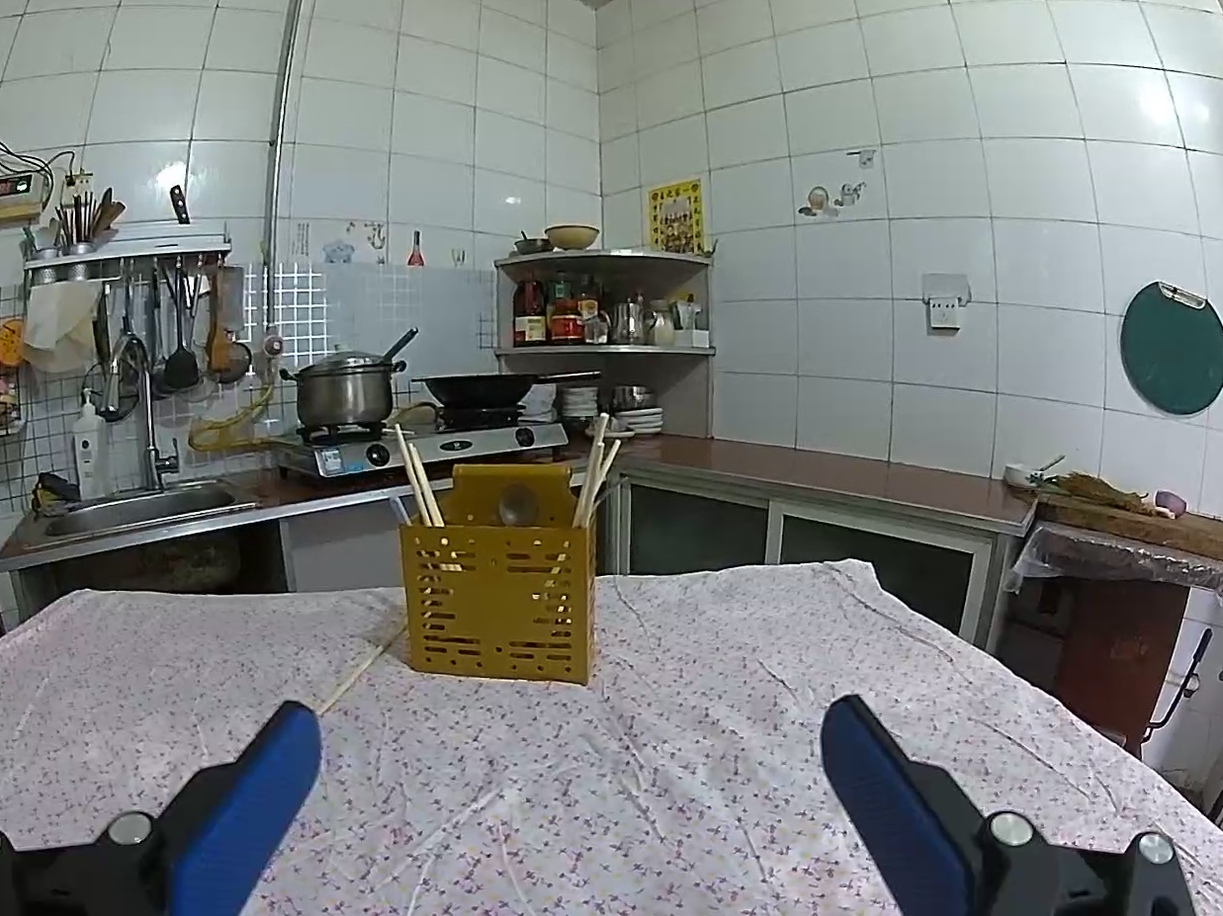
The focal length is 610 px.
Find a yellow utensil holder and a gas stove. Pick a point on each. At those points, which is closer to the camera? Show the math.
Yellow utensil holder: pixel (496, 598), depth ≈ 47.9 cm
Gas stove: pixel (354, 451), depth ≈ 127.3 cm
Compare the depths: 47.9 < 127.3
Answer: yellow utensil holder
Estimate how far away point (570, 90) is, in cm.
204.9
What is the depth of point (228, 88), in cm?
123.5
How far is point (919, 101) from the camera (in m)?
1.251
